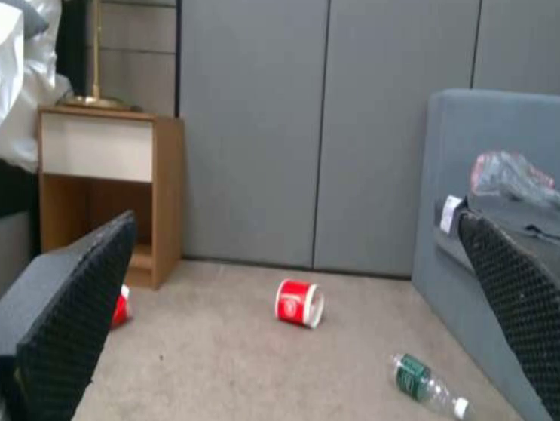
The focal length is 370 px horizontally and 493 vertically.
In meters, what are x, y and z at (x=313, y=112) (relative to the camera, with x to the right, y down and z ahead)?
(0.128, -0.282, 1.419)

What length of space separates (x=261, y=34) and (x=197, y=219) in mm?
602

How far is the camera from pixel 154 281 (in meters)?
1.197

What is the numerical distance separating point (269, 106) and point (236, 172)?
0.235 metres

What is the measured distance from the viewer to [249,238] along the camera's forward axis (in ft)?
4.953

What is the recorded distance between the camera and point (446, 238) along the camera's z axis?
1.090 meters

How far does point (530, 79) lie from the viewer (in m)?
1.379

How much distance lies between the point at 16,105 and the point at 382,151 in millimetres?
1226

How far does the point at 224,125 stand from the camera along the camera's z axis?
143.6 cm

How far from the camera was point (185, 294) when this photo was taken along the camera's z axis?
1.190 m

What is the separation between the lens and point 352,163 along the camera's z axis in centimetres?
144.5

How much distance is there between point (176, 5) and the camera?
4.472 feet

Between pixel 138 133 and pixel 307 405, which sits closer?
pixel 307 405

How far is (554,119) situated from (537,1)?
0.332m

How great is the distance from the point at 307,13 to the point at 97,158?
826mm

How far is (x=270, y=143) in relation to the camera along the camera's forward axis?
144.4 cm

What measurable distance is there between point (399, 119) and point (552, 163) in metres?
0.522

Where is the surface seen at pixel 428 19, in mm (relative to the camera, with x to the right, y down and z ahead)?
(539, -522, 1351)

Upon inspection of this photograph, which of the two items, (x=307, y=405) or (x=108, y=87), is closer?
(x=307, y=405)

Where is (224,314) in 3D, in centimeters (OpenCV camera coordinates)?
(-16.6, 23.1, 108.0)
